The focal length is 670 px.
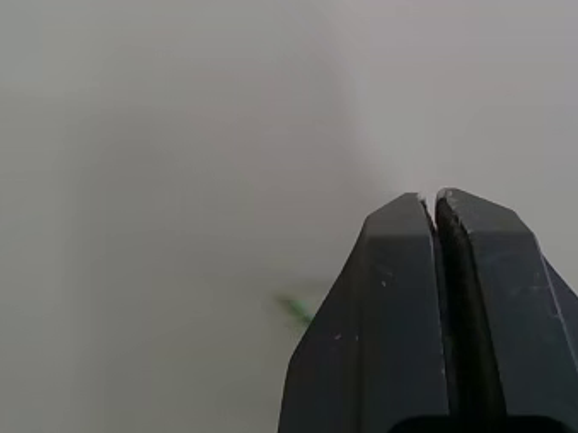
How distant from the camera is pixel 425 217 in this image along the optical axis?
8.0cm

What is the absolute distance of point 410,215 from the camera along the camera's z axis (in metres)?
0.08

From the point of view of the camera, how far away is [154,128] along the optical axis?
12.0 centimetres

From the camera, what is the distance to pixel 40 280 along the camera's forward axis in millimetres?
105

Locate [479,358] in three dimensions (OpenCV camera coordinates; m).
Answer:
(0.018, 0.014, 0.063)

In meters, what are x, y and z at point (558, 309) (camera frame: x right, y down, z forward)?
(0.026, 0.009, 0.064)

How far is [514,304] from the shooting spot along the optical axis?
6.4cm

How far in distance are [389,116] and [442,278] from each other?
0.245 ft

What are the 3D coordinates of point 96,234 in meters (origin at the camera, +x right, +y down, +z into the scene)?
(-0.030, 0.003, 0.110)

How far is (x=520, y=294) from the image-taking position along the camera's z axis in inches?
2.55

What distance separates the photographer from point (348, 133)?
13.6 cm

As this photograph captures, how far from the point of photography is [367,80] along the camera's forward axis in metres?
0.14

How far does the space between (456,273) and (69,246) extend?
63mm

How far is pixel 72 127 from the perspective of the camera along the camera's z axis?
11.5cm

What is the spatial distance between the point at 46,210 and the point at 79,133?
1.4 centimetres

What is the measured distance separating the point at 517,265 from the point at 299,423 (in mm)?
27
